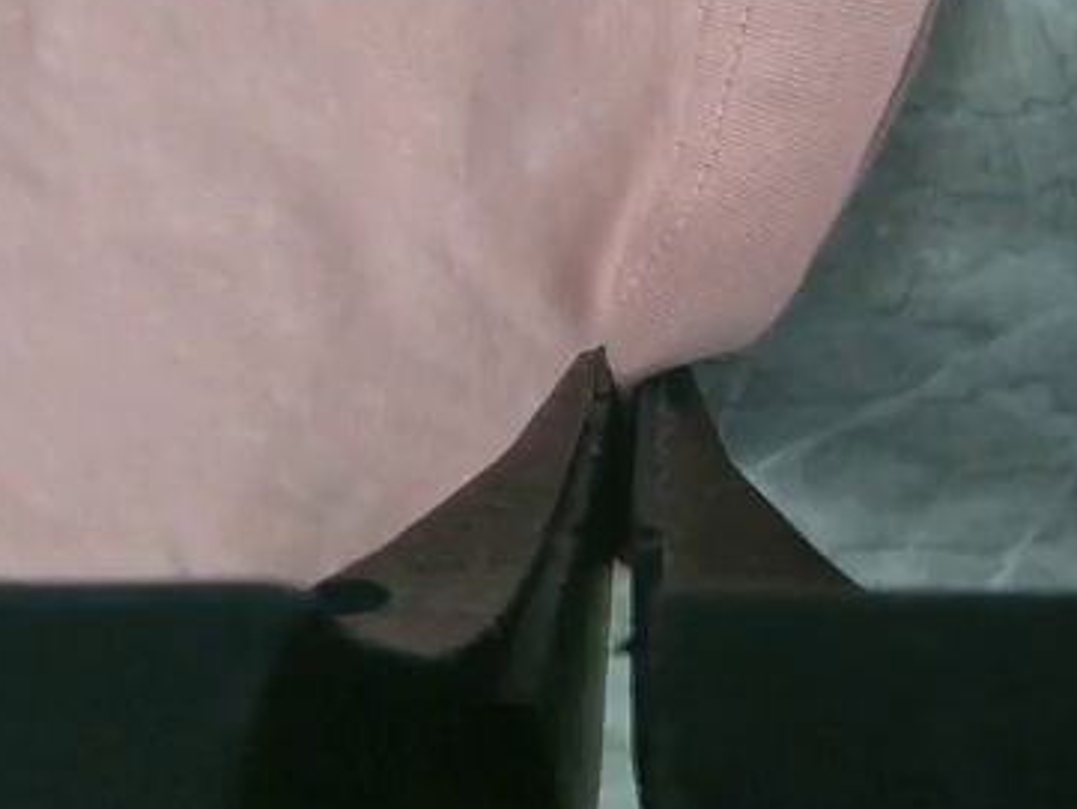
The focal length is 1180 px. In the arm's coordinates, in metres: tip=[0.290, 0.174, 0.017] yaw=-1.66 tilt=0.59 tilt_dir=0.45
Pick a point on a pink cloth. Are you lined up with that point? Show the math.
Pink cloth: pixel (189, 147)
Where the gripper would land: (642, 373)
Gap right in the image ≈ -0.065 m
Gap up in the image ≈ 0.025 m
Image right, in the arm's axes = (cos(yaw), sin(yaw)) = (cos(-1.66), sin(-1.66)) = (-0.089, -0.996)
Image up, in the arm's axes = (-sin(yaw), cos(yaw)) = (0.996, -0.089)
Move = gap right * image right + gap up * image up = -0.065 * (-0.089, -0.996) + 0.025 * (0.996, -0.089) = (0.031, 0.063) m
New position = tip + move = (0.290, 0.174) + (0.031, 0.063) = (0.321, 0.237) m
Length of the move = sqrt(0.031^2 + 0.063^2) = 0.070 m
Lined up (within 0.02 m)? 0.070 >= 0.02, so no
